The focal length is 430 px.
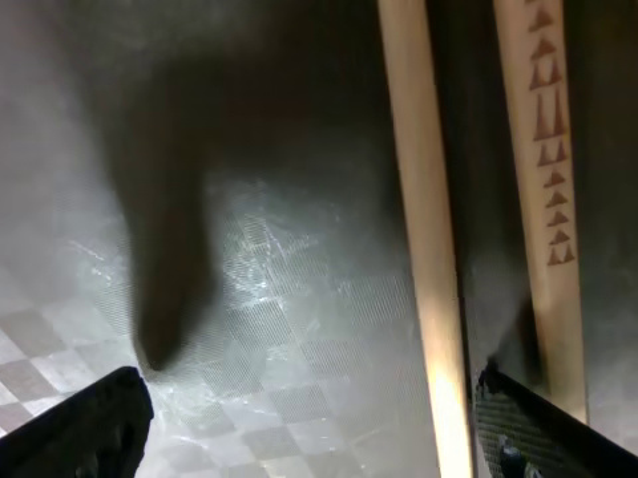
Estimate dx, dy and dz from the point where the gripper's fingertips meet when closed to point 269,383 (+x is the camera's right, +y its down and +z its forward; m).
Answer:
(-0.009, -0.001, 0.003)

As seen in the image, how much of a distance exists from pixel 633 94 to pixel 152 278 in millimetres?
86

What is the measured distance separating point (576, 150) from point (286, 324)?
0.197 ft

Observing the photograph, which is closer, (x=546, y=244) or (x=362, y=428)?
(x=546, y=244)

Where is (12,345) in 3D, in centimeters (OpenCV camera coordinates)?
(-7.0, 2.4, 9.6)

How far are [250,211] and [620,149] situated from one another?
6.0 centimetres

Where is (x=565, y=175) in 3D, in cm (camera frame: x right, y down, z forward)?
(3.8, -1.0, 6.7)

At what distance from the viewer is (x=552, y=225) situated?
0.232ft

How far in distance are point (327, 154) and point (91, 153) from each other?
4.0 centimetres

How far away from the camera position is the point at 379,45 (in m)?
0.061

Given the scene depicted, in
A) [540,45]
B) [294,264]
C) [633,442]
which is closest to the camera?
[540,45]

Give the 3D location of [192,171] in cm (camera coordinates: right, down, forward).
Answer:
(-2.1, -1.1, 7.2)

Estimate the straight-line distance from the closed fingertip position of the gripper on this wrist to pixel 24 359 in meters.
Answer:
0.066

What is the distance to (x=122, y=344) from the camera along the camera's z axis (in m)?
0.094

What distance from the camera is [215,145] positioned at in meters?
0.070

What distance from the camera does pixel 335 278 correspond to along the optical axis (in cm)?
8.2

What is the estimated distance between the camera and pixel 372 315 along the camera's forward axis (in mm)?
86

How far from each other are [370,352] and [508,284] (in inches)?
1.21

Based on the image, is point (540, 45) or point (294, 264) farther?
point (294, 264)

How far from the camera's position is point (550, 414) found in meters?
0.073

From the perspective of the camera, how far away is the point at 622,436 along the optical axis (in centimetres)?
10.1

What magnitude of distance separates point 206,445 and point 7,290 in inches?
2.39

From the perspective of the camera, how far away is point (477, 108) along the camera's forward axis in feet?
0.212

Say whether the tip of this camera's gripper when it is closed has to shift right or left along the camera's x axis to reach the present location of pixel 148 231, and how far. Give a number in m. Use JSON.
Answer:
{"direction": "left", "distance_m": 0.029}

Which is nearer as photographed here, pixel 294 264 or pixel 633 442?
pixel 294 264

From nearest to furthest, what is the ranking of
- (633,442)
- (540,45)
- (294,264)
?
1. (540,45)
2. (294,264)
3. (633,442)
